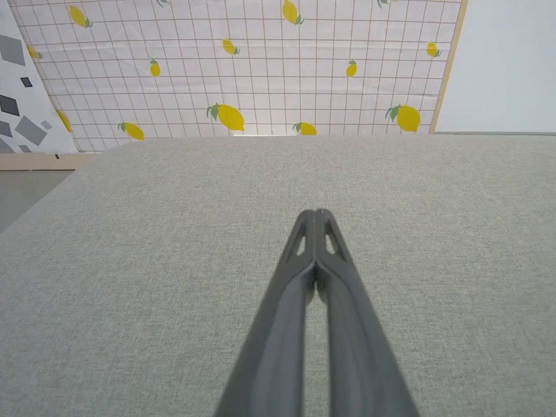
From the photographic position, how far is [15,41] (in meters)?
0.748

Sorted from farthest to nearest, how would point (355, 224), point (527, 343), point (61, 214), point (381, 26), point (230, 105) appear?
point (230, 105), point (381, 26), point (61, 214), point (355, 224), point (527, 343)

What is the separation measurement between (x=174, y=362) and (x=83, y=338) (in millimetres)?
69

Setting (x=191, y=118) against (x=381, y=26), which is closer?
(x=381, y=26)

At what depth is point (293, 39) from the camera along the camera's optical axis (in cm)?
70.1

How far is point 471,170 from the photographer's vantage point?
0.311 meters

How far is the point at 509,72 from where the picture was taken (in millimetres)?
837

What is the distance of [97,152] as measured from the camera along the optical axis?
94.1 cm

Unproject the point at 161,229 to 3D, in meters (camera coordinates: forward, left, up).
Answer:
(0.273, 0.107, -0.019)

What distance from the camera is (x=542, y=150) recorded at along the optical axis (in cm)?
34.8

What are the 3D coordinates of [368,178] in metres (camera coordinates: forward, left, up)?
(0.307, -0.100, 0.033)

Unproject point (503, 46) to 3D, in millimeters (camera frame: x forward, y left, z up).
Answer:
(795, -707, 511)

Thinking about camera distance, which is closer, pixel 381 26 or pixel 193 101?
pixel 381 26

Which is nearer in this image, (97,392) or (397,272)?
(97,392)

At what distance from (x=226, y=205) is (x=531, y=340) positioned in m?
0.260

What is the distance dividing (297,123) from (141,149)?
0.519m

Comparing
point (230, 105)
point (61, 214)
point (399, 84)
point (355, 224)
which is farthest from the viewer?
point (230, 105)

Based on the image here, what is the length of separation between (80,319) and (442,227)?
293 mm

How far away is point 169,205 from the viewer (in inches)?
11.83

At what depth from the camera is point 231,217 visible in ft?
0.901

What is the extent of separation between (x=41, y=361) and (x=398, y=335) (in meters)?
0.227

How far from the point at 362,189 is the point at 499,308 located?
0.519 ft

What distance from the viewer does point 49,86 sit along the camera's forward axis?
827mm
